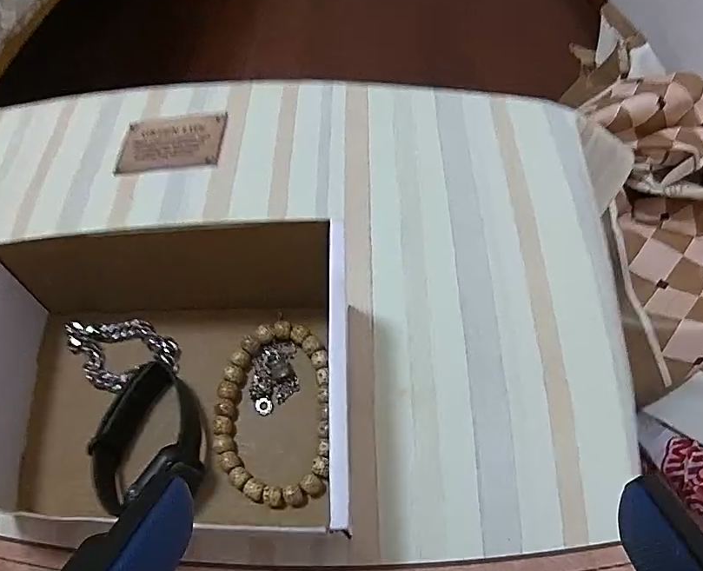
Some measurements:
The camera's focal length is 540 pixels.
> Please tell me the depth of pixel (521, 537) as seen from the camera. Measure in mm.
212 millimeters
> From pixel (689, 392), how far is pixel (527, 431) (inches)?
17.5 inches
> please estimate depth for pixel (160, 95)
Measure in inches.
14.4 inches
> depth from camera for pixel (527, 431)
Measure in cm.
23.7 centimeters
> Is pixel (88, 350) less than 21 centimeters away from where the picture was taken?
no
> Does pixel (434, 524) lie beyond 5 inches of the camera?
yes
